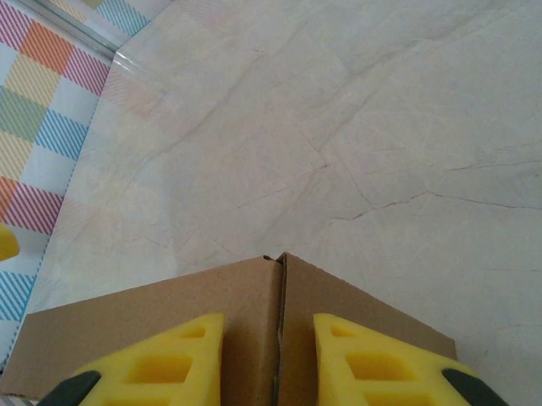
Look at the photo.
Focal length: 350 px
the surface at <274, 276>–the surface at <126, 61> distance:
785mm
the surface at <285, 329>–the surface at <518, 363> distance:
140mm
the surface at <3, 37>–the surface at <62, 158> distance:
264mm
measured depth of the surface at <518, 363>:
162mm
the surface at <126, 61> range from camera:
737mm
